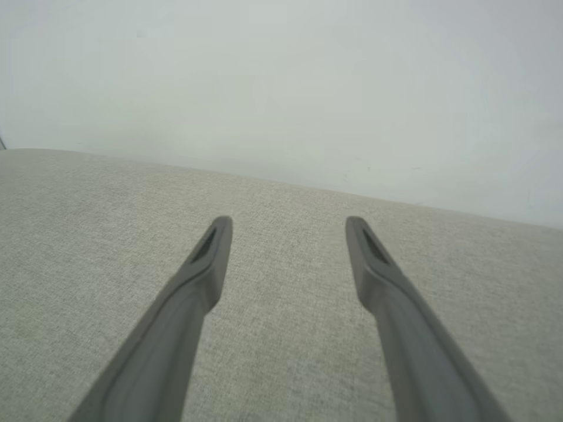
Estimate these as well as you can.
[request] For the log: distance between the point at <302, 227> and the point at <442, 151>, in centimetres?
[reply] 29.2 cm
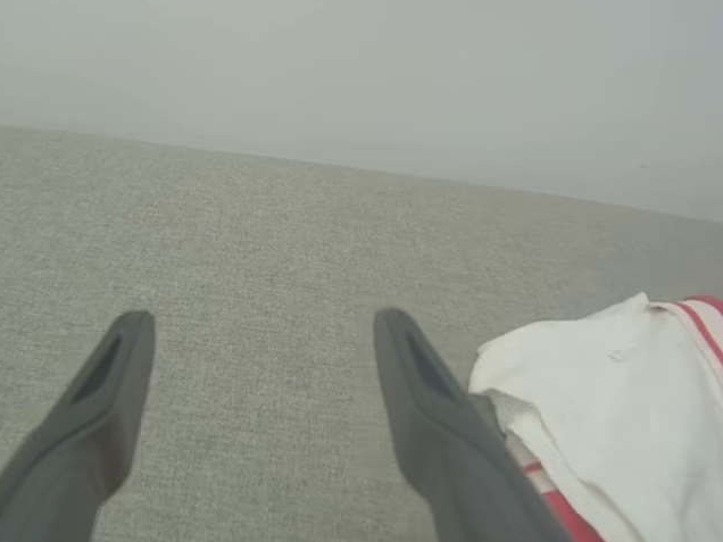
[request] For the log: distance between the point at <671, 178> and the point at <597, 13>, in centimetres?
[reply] 21.2 cm
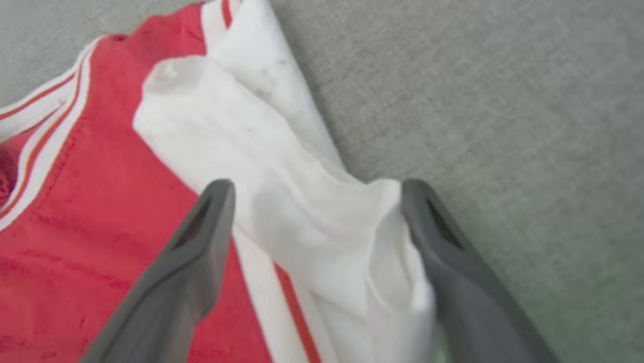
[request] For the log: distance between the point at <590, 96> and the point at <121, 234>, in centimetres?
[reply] 14.9 cm
